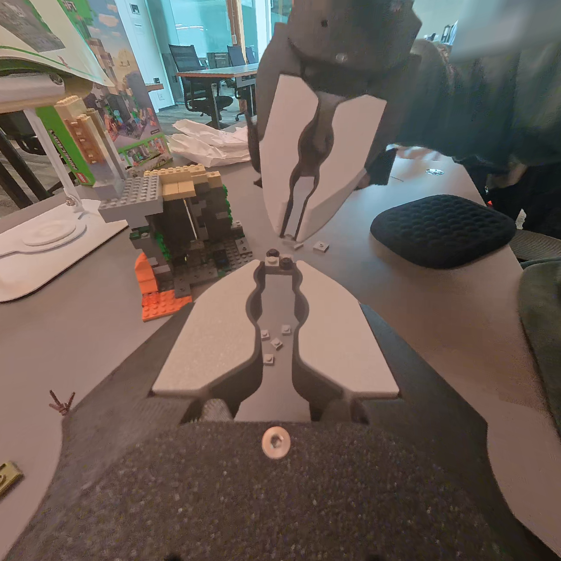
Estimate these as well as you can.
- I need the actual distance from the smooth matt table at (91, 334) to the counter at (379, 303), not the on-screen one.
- approximately 28.4 centimetres
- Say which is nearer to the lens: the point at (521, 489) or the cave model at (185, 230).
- the point at (521, 489)
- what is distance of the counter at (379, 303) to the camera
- approximately 24.4 centimetres
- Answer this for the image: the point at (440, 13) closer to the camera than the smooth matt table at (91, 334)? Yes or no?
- no
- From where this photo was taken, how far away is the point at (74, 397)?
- approximately 18.2 centimetres
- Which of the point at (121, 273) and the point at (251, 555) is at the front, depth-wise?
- the point at (251, 555)
